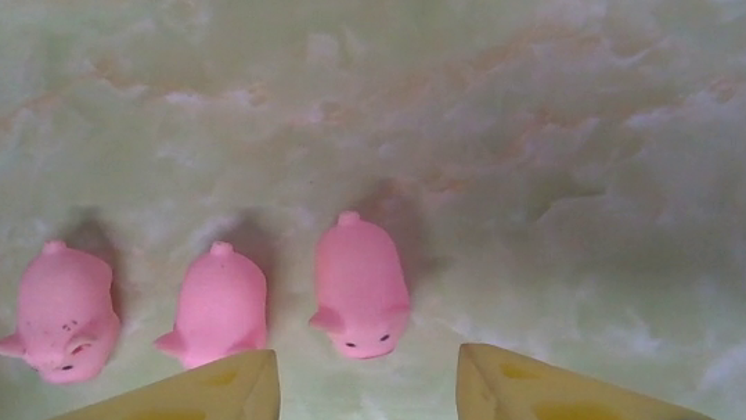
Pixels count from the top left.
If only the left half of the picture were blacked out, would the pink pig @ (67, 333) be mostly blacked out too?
Yes.
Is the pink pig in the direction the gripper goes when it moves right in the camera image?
No.
